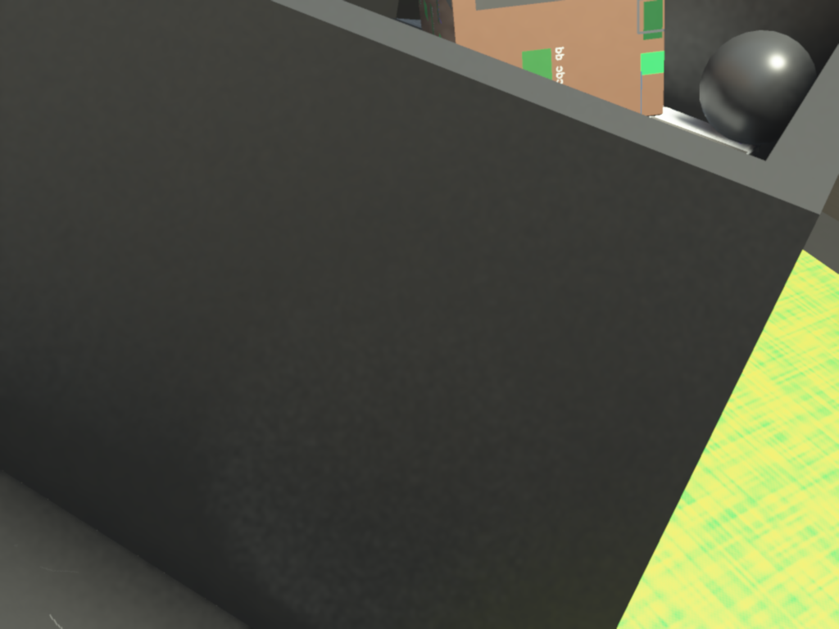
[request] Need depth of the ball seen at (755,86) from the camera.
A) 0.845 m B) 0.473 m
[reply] B
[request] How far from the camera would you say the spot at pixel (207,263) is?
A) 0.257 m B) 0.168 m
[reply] A
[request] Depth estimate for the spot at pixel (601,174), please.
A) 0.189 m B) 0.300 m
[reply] A
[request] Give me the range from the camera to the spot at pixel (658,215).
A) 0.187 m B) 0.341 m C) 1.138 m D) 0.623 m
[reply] A
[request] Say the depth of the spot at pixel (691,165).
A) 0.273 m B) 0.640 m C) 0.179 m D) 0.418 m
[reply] C
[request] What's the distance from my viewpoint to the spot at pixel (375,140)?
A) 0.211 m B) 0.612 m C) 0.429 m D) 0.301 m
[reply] A
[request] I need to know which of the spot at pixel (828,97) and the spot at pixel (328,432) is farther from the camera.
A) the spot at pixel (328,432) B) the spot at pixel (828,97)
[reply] A
